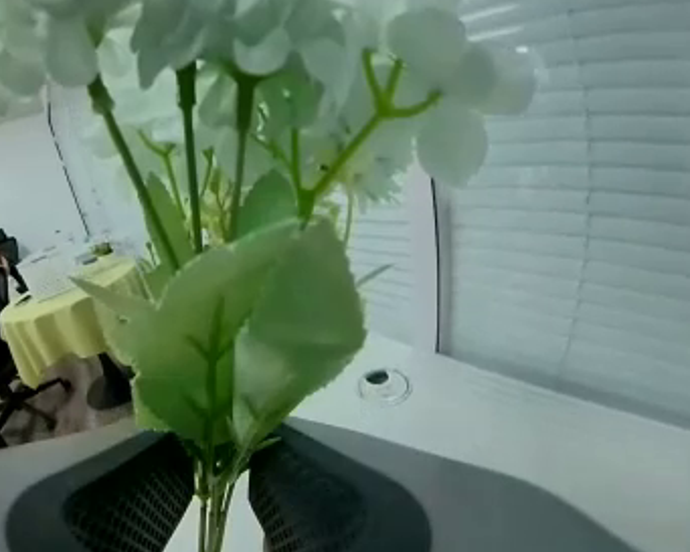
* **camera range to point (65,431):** 1054 mm.
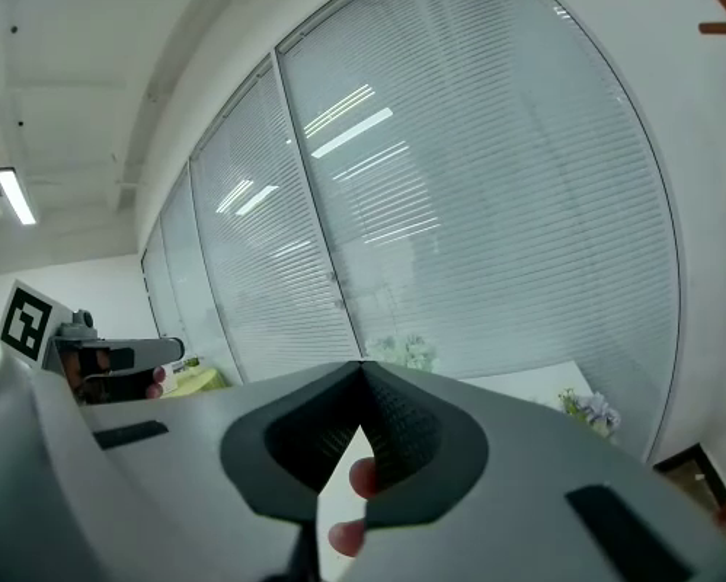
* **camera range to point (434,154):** 535 mm.
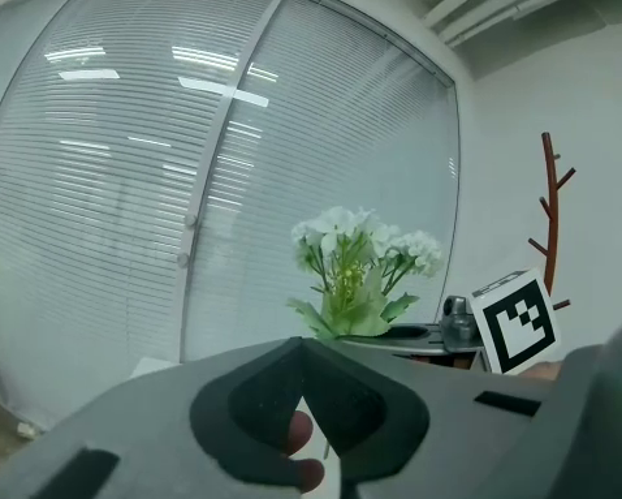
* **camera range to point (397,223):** 730 mm.
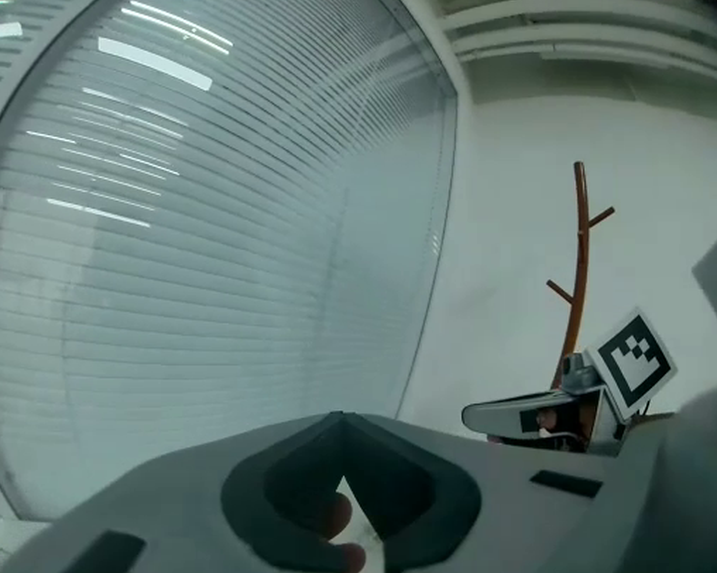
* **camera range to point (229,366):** 280 mm.
